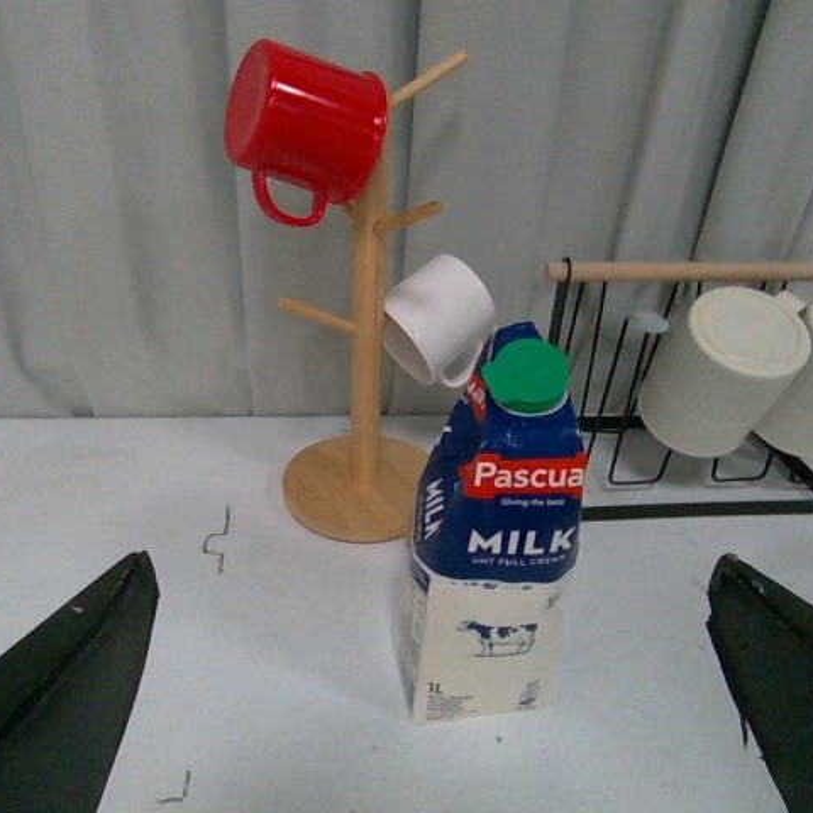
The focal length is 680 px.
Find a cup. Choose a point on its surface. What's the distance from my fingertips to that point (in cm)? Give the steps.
Where the fingertips would meet: pixel (418, 559), depth ≈ 10.2 cm
Cup: pixel (304, 119), depth ≈ 34.3 cm
Ahead = object depth - fingertip depth = 34.3 - 10.2 = 24.1 cm
Right of the fingertips ≈ -3.7 cm
Down from the fingertips ≈ -17.3 cm
Total distance = √(ahead² + right² + down²) = √(24.1² + (-3.7)² + (-17.3)²) = 29.9 cm
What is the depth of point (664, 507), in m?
0.522
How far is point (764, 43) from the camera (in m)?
0.449
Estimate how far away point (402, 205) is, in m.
0.498
